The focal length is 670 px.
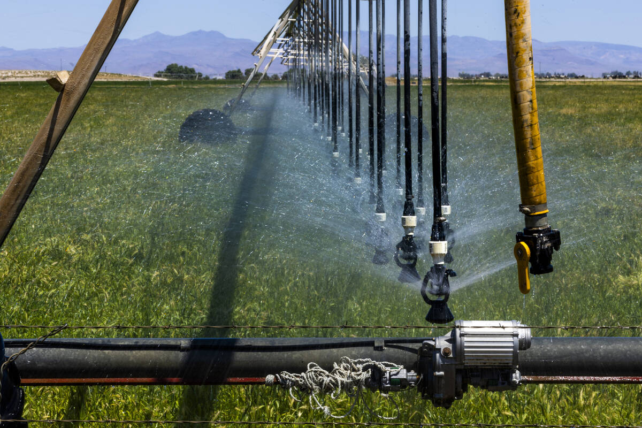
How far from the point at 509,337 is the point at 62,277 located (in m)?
5.01

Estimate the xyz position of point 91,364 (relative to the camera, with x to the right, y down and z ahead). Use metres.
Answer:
(-1.13, 0.74, 3.29)

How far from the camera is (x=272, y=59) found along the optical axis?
22.2m

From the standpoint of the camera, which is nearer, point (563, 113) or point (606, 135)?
point (606, 135)

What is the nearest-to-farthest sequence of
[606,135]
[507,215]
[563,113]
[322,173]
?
1. [507,215]
2. [322,173]
3. [606,135]
4. [563,113]

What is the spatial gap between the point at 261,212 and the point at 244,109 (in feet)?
52.1

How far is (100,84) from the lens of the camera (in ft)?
130

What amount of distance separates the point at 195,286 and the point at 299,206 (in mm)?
3393

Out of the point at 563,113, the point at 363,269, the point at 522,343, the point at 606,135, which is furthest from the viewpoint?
the point at 563,113

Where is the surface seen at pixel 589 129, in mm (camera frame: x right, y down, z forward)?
(7520, -2372, 18656)

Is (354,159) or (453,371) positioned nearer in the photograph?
(453,371)

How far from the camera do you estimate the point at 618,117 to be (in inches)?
853

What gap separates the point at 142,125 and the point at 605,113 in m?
15.7

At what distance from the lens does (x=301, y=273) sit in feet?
22.1

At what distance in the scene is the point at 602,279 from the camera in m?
6.54

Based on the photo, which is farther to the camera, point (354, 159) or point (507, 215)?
point (354, 159)

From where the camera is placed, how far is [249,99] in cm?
2670

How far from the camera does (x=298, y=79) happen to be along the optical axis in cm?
3303

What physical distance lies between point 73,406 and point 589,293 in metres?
4.48

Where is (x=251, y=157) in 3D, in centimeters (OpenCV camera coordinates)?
(-149, -121, 1431)

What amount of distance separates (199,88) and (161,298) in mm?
37328

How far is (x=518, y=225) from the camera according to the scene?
852 centimetres

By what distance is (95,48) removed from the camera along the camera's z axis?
3531 mm
